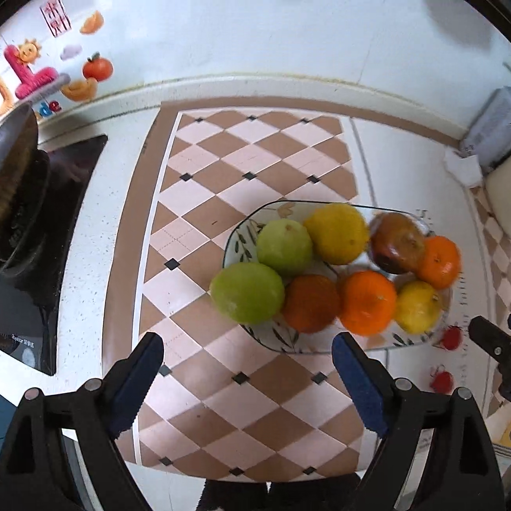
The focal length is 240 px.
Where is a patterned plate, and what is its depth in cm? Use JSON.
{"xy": [273, 334], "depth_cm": 22.7}
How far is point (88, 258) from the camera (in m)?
0.274
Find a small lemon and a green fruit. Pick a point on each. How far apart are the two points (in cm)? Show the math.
Small lemon: at (337, 228), depth ≈ 20.3 cm
Green fruit: at (247, 291), depth ≈ 18.4 cm
Offset in the image plane ≈ 9.7 cm
Depth offset = 20.3 − 18.4 = 1.9 cm
Straight-line distance = √(offset in the image plane² + depth offset²) = √(9.7² + 1.9²) = 9.9 cm
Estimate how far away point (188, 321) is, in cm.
25.0
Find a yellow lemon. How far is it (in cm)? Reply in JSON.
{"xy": [420, 306], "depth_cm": 18.6}
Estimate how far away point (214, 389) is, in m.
0.230
